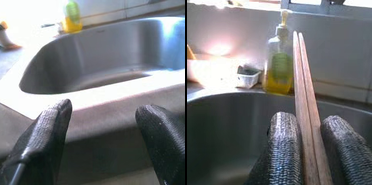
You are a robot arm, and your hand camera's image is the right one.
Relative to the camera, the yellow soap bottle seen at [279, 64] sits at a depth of 559 mm.
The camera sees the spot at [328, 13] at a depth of 614 mm.
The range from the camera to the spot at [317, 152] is 83 mm.
